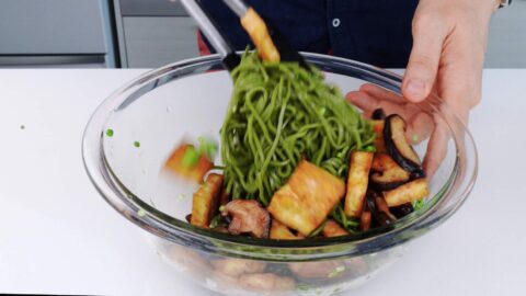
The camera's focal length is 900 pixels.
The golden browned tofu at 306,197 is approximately 3.8 centimeters in width.
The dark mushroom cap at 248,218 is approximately 3.4 centimeters in width.
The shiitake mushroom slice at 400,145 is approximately 1.7 centimeters in width.
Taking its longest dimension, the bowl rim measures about 25.3 centimeters.
